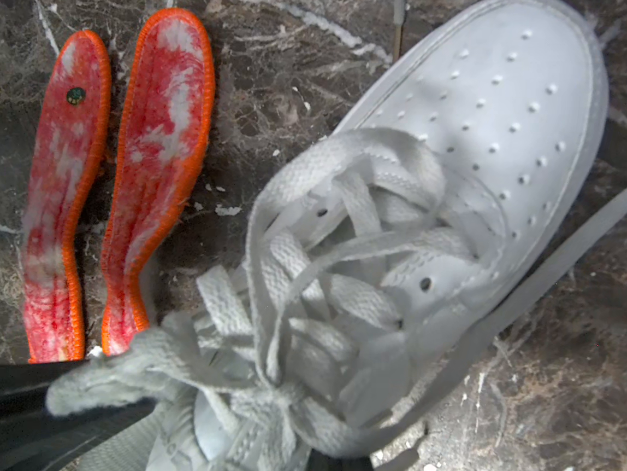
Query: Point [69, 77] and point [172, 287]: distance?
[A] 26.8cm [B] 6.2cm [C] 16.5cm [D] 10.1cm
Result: [C]
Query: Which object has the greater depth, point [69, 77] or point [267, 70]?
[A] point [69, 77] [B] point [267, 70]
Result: [A]
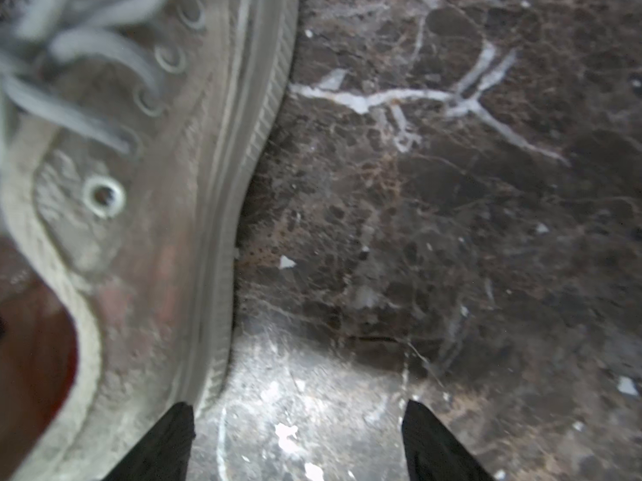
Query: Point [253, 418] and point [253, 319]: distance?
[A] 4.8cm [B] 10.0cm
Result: [A]
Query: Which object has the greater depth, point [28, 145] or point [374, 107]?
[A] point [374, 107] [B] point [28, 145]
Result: [A]
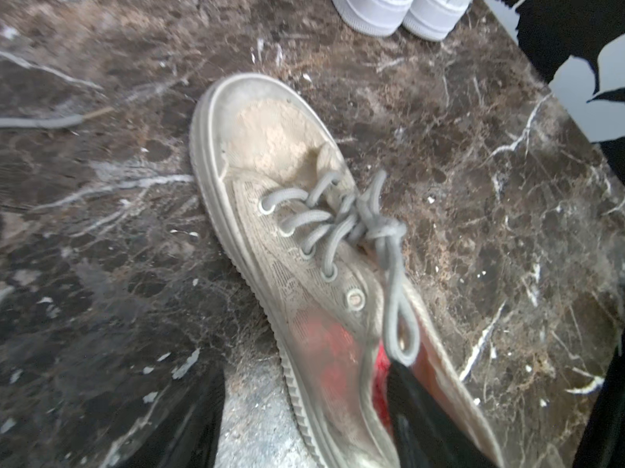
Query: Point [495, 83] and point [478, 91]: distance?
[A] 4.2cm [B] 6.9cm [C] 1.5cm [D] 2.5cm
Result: [A]
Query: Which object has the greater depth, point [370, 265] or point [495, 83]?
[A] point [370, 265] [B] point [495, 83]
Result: [B]
